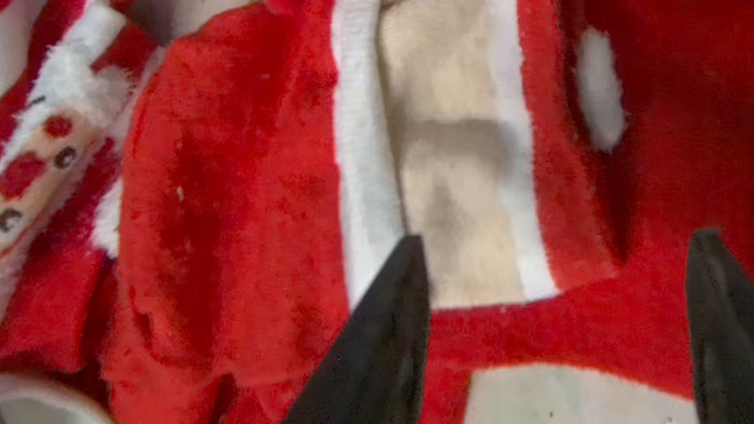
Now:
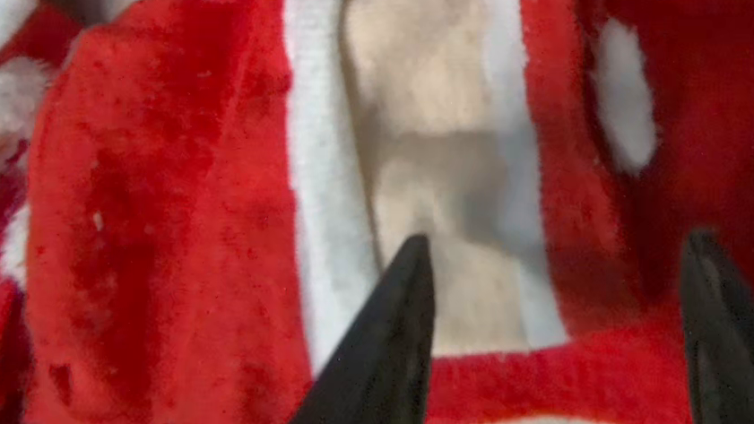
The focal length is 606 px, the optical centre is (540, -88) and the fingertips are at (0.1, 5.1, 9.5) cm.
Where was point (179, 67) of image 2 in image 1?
[247, 69]
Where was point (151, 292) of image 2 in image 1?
[215, 259]
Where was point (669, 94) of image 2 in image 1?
[634, 85]
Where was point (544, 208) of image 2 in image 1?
[536, 178]
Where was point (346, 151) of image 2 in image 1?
[380, 131]
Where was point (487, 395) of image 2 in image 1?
[491, 342]
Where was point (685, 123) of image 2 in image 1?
[647, 108]
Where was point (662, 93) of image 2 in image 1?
[628, 84]
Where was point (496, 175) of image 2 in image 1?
[498, 152]
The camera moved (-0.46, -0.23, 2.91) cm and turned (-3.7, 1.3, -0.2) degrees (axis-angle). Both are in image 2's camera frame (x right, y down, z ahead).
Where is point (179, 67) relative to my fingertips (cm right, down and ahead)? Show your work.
Match in image 1: (247, 69)
Lens distortion: small
Corrected for the turn = (247, 69) rotated by (3.7, -1.3, 0.2) degrees = (234, 28)
Shift in x = 234 − 179 = 55 px
Pixels from centre = 234 − 540 = -306 px
Depth = (focal length × move right − pixels from centre × move ahead) ÷ shift = (606 × (-0.46) − (-306) × 2.91) ÷ 55 = (-278.76 − (-890.46)) ÷ 55 = 611.7 ÷ 55 = 11.1 cm
Right of the camera = (x − centre x) × depth ÷ focal length = (179 − 540) × 11.1 ÷ 606 = -6.6 cm
Down from the camera = (y − centre y) × depth ÷ focal length = (67 − (-88)) × 11.1 ÷ 606 = 2.8 cm
From the fingertips = (right, down, depth) − fingertips = (-6.6, 2.8, 11.1) − (0.1, 5.1, 9.5) = (-6.7, -2.3, 1.6) cm
Between the fingers? no
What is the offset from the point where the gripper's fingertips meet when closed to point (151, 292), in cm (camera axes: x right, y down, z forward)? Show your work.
Match in image 1: (215, 259)
Lens distortion: small
Corrected for the turn = (215, 259) rotated by (3.7, -1.3, 0.2) degrees = (207, 212)
Shift in y = 212 − 292 = -80 px
Pixels from centre = 212 − (-88) = 300 px
Depth = (focal length × move down − pixels from centre × move ahead) ÷ shift = (606 × (-0.23) − 300 × 2.91) ÷ (-80) = (-139.38 − 873) ÷ (-80) = -1012.38 ÷ (-80) = 12.7 cm
Right of the camera ≈ -8.3 cm
Down from the camera ≈ 7.5 cm
From the fingertips = (right, down, depth) − fingertips = (-8.3, 7.5, 12.7) − (0.1, 5.1, 9.5) = (-8.4, 2.4, 3.2) cm
Between the fingers? no
